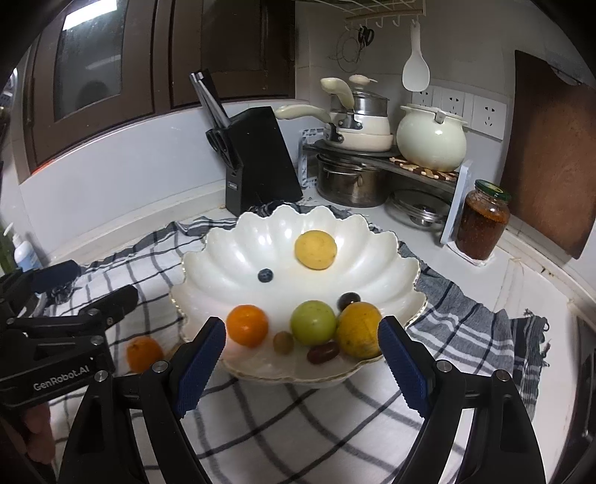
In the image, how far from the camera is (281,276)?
1.079ft

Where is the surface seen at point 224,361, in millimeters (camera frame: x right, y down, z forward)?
(-62, 85, 164)

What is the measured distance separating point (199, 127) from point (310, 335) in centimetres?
47.5

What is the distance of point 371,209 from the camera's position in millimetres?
532

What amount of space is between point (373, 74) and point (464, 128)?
29.7cm

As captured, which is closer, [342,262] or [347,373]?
[347,373]

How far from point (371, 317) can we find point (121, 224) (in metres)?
0.52

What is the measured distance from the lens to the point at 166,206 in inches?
17.72

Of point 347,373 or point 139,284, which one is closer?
point 347,373

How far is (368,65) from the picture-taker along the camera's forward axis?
449 mm

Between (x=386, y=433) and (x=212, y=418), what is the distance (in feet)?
0.55

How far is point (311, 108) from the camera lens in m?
0.38

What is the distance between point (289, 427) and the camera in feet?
0.55

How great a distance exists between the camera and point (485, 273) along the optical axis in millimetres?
337

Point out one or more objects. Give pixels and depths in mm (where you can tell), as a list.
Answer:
- yellow mango [360,330]: 198 mm
- brown cutting board [551,149]
- rack [428,178]: 357 mm
- cream pot [430,143]: 351 mm
- white scalloped bowl [231,253]: 327 mm
- green apple [313,322]: 216 mm

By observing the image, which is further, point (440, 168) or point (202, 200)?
point (202, 200)

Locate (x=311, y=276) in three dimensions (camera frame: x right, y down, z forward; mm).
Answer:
(14, 30, 327)

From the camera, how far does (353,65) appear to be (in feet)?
1.48
